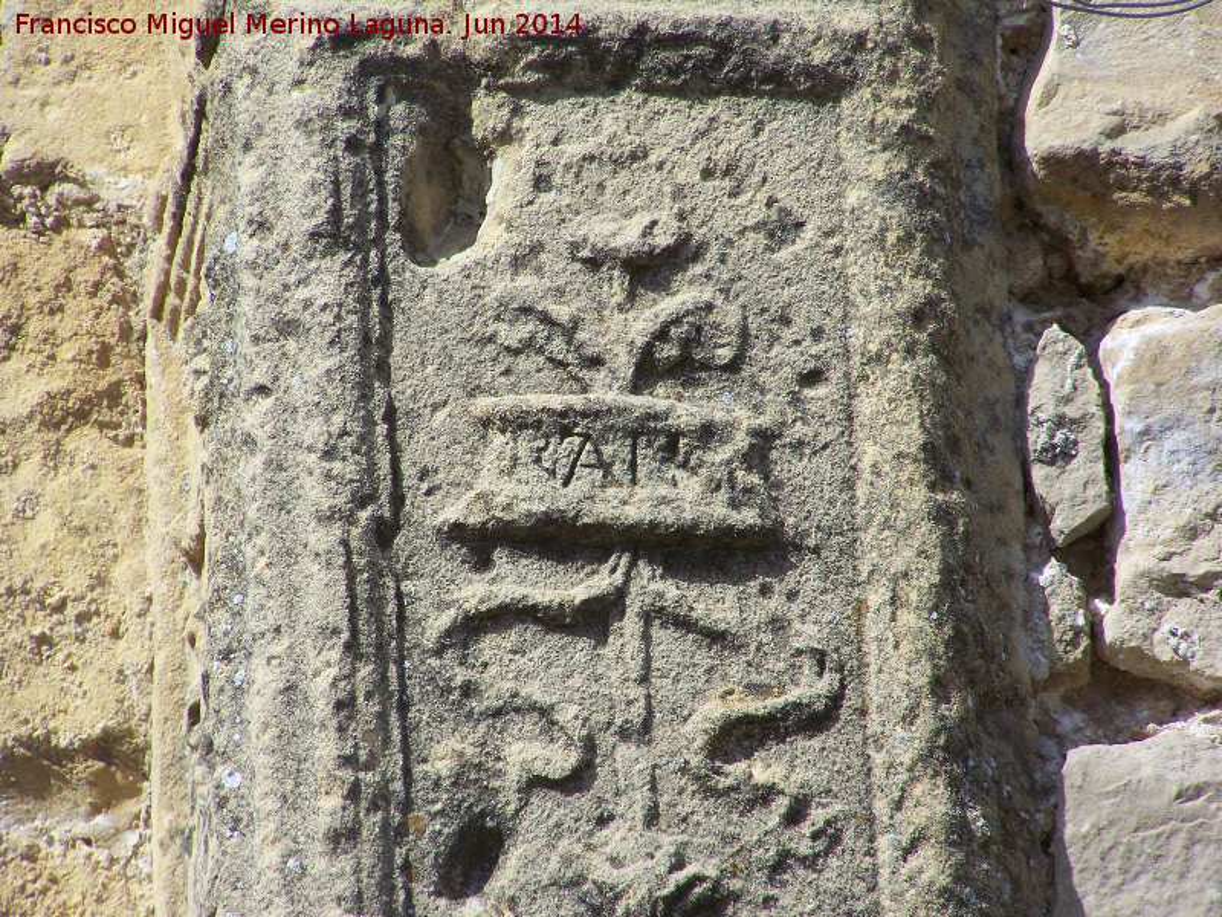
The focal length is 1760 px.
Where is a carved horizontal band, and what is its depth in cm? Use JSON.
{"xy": [619, 474], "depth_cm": 113.3}
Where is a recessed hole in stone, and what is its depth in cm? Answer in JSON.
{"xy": [443, 193], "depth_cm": 120.9}
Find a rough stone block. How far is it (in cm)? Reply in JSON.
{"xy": [1066, 439], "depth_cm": 121.6}
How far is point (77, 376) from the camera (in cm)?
134.4
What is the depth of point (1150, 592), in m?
1.186
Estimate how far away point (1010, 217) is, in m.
1.265
